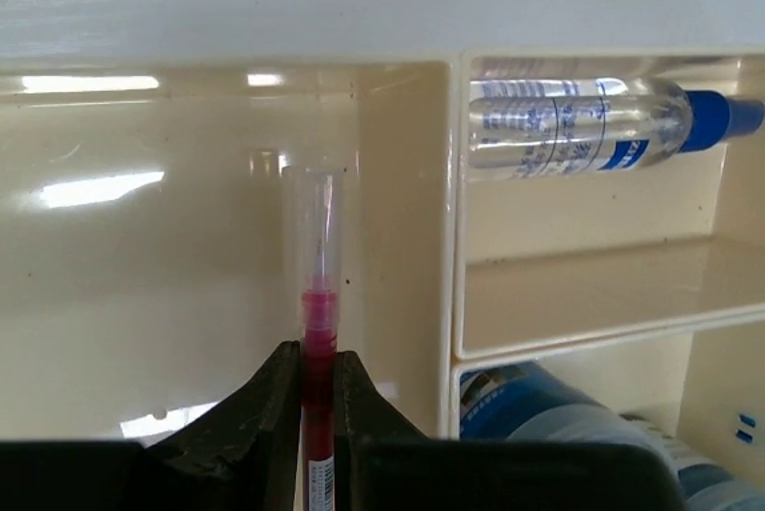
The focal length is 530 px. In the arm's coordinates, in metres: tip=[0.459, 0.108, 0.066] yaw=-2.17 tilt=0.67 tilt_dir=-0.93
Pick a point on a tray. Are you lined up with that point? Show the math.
Tray: pixel (152, 308)
Where the gripper would land if lowered vertically: (317, 358)
Offset right in the picture ≈ -0.049 m
Offset up in the picture ≈ 0.006 m
Picture right, in the arm's axes = (cos(yaw), sin(yaw)) = (cos(-2.17), sin(-2.17)) = (-0.564, -0.826)
Picture up, in the arm's axes = (-sin(yaw), cos(yaw)) = (0.826, -0.564)
Move = offset right × picture right + offset up × picture up = -0.049 × (-0.564, -0.826) + 0.006 × (0.826, -0.564) = (0.033, 0.037) m
New position = tip + move = (0.459, 0.108) + (0.033, 0.037) = (0.492, 0.145) m
Length of the move = √(0.033² + 0.037²) = 0.050 m
Lined up (within 0.02 m)? 0.050 ≥ 0.02, so no
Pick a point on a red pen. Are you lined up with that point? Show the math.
Red pen: pixel (317, 326)
Where the gripper would land if lowered vertically: (317, 358)
Offset right in the picture ≈ -0.002 m
Offset up in the picture ≈ 0.013 m
Picture right, in the arm's axes = (cos(yaw), sin(yaw)) = (cos(-2.17), sin(-2.17)) = (-0.564, -0.826)
Picture up, in the arm's axes = (-sin(yaw), cos(yaw)) = (0.826, -0.564)
Move = offset right × picture right + offset up × picture up = -0.002 × (-0.564, -0.826) + 0.013 × (0.826, -0.564) = (0.012, -0.006) m
New position = tip + move = (0.459, 0.108) + (0.012, -0.006) = (0.471, 0.102) m
Length of the move = √(0.012² + (-0.006)²) = 0.013 m
Lined up (within 0.02 m)? 0.013 < 0.02, so yes
